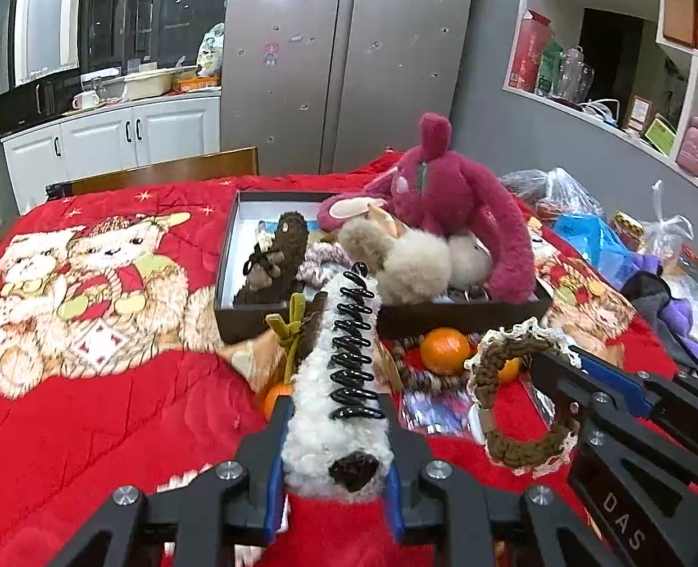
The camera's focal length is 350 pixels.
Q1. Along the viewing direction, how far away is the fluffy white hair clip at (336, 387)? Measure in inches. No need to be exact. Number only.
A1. 4

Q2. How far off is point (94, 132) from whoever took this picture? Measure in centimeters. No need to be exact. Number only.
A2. 126

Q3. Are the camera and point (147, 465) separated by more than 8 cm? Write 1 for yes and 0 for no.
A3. 1

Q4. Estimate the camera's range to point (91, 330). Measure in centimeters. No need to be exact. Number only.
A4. 24

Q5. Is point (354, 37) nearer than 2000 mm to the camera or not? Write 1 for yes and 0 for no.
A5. 1

